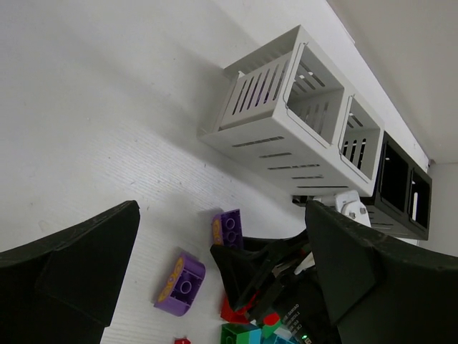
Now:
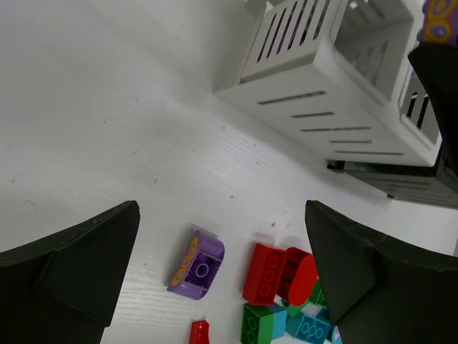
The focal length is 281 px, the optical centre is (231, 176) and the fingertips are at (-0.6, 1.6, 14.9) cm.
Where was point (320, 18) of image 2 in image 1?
[277, 85]
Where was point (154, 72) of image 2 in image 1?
[150, 120]
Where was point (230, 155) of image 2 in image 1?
[210, 188]
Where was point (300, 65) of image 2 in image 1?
[263, 118]
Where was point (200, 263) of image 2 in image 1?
[184, 281]
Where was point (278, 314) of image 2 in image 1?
[253, 333]
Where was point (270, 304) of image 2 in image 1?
[246, 323]
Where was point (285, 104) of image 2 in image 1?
[254, 146]
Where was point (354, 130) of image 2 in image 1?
[308, 167]
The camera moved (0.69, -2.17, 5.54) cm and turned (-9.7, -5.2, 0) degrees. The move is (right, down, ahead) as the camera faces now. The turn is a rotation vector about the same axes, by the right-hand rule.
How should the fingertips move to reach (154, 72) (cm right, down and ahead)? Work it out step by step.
In image 1: (150, 120)
Lens distortion: small
Corrected for the turn = (150, 120) rotated by (9.7, 5.2, 0) degrees = (174, 70)
Disparity in x = 174 − 154 = 20 px
Pixels from centre = 174 − 231 = -57 px
Depth = (focal length × move right − pixels from centre × move ahead) / disparity = (281 × 0.69 − (-57) × 5.54) / 20 = (193.89 − (-315.78)) / 20 = 509.67 / 20 = 25.5 cm
Right of the camera = (x − centre x) × depth / focal length = (154 − 231) × 25.5 / 281 = -7.0 cm
Down from the camera = (y − centre y) × depth / focal length = (72 − 176) × 25.5 / 281 = -9.4 cm
Offset = (right, down, depth) − fingertips = (-7.0, -9.4, 25.5) − (-0.6, 1.6, 14.9) = (-6.4, -11.0, 10.6) cm
Between the fingers? no
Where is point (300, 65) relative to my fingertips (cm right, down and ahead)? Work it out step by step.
In image 1: (263, 118)
Lens distortion: small
Corrected for the turn = (263, 118) rotated by (9.7, 5.2, 0) degrees = (292, 65)
Disparity in x = 292 − 300 = -8 px, too small to triangulate
Depth by eye ≈ 18.2 cm
Right of the camera = (x − centre x) × depth / focal length = (300 − 231) × 18.2 / 281 = 4.5 cm
Down from the camera = (y − centre y) × depth / focal length = (65 − 176) × 18.2 / 281 = -7.2 cm
Offset = (right, down, depth) − fingertips = (4.5, -7.2, 18.2) − (-0.6, 1.6, 14.9) = (5.1, -8.8, 3.3) cm
Between the fingers? no
